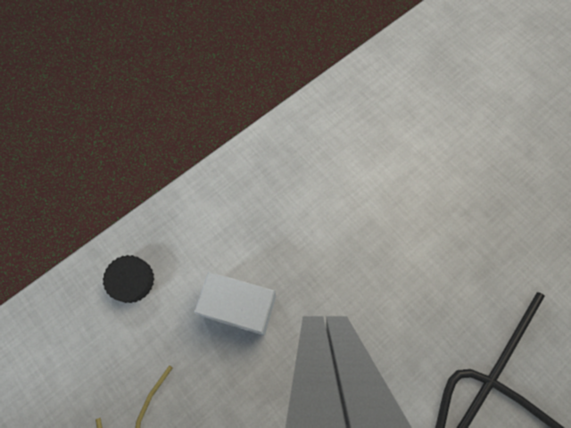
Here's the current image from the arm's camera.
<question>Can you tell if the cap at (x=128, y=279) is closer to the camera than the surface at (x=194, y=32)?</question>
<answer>yes</answer>
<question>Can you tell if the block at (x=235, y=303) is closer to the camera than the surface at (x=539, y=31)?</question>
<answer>yes</answer>
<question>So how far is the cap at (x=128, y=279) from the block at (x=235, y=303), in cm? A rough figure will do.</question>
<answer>Just about 10 centimeters.</answer>
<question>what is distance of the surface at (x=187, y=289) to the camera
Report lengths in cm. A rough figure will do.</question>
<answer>The camera is 37 centimeters from the surface at (x=187, y=289).</answer>
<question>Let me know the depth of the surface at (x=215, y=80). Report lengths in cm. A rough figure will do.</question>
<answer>129 centimeters from the camera.</answer>
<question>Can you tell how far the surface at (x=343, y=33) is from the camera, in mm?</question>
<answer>1348 millimeters, roughly.</answer>
